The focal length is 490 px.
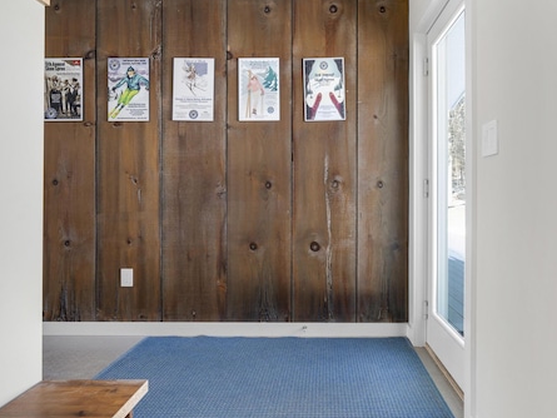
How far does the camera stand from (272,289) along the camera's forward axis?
3092 mm

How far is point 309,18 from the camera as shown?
3.06 meters

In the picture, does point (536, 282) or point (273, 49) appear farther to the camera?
point (273, 49)

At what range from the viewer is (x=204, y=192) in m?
3.11

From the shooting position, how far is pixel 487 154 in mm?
1541

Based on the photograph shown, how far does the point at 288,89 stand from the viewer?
10.0 feet

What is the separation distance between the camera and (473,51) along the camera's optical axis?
5.50 feet

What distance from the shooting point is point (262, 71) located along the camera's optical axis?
3065mm

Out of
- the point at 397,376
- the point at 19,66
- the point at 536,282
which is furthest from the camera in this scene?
the point at 397,376

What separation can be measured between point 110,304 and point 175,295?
0.41 meters

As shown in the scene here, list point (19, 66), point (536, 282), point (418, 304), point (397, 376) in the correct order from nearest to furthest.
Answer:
point (536, 282) < point (19, 66) < point (397, 376) < point (418, 304)

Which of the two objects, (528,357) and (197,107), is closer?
(528,357)

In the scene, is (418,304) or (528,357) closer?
(528,357)

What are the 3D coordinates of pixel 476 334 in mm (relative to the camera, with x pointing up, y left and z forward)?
(-433, -681, 1663)

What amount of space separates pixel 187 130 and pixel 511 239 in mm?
2209

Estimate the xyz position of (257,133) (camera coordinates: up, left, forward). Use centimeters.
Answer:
(47, 13, 307)

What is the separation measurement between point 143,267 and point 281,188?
995 mm

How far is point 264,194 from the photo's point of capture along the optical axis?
3.08m

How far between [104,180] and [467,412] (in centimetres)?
243

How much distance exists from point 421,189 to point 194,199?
138cm

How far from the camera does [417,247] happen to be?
284cm

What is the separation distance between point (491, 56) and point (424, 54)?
1447mm

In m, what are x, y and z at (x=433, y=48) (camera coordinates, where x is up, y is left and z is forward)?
(0.91, -0.88, 2.74)
